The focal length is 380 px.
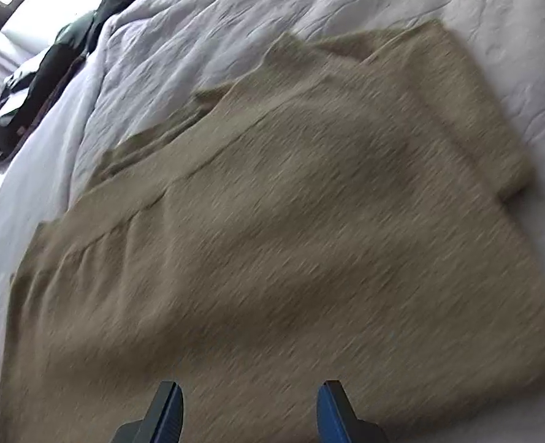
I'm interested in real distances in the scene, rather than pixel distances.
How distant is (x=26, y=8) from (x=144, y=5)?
1.413 m

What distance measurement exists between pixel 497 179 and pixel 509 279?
0.045m

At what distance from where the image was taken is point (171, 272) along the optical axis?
22.2cm

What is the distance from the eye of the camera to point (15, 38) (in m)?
1.471

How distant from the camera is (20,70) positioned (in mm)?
886

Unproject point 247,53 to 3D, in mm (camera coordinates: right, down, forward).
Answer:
(-21, -160, 328)

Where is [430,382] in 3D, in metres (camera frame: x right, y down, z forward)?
(0.059, 0.056, 0.119)

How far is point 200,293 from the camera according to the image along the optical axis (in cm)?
20.2

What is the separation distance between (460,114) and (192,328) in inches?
7.15

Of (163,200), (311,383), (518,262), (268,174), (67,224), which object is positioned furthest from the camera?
(67,224)

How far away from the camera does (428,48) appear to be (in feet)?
0.665

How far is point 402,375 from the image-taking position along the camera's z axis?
0.416 feet

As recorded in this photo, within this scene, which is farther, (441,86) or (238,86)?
(238,86)

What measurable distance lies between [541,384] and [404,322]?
6.1 cm

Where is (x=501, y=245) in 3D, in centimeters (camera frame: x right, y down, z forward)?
(9.2, 0.5, 13.2)

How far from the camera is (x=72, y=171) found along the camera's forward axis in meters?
0.449

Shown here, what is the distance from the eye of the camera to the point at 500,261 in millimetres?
129

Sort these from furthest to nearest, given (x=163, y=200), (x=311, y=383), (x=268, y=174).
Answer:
(x=163, y=200) → (x=268, y=174) → (x=311, y=383)

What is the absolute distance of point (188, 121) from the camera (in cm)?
32.4

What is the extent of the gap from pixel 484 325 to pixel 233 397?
0.116 m

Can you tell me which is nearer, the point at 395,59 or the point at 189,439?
the point at 189,439

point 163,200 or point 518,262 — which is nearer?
point 518,262

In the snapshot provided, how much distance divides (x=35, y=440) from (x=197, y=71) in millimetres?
371
